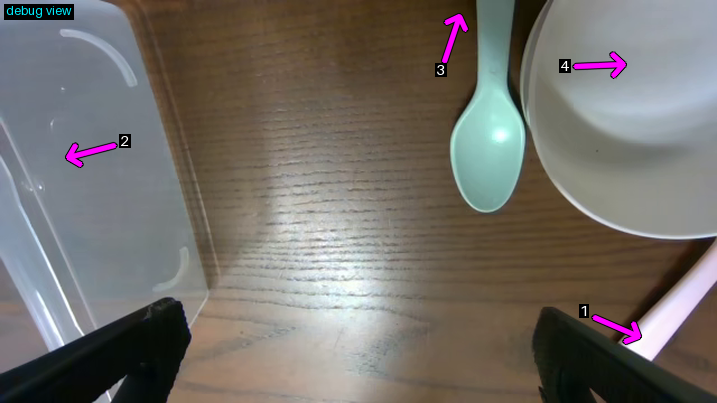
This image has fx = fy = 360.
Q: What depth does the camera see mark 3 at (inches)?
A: 6.1
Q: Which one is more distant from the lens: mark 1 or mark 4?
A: mark 1
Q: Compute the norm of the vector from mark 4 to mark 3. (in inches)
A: 2.9
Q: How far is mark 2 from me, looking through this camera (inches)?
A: 7.6
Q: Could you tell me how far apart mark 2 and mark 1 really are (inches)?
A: 12.9
